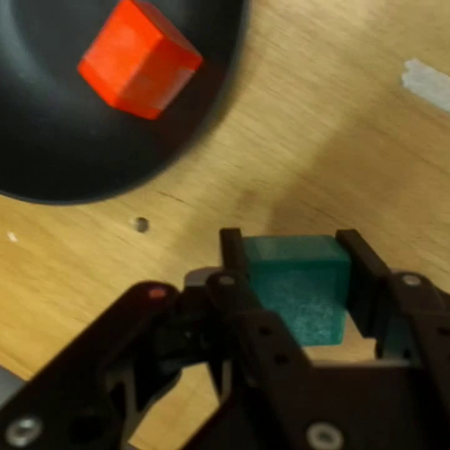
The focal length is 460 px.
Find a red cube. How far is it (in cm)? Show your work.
Location: (140, 59)
Edge pixels: (100, 31), (178, 93)
Size in pixels = sqrt((178 - 100)**2 + (93 - 31)**2) = 100 px
Actual size ~ 4.5 cm
Distance from the camera = focal length * actual size / size in pixels = 460 * 4.5 / 100 = 20.7 cm
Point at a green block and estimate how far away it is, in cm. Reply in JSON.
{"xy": [300, 299], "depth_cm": 15.2}
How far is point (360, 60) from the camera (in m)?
0.217
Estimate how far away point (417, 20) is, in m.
0.207
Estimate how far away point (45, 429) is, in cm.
7.6
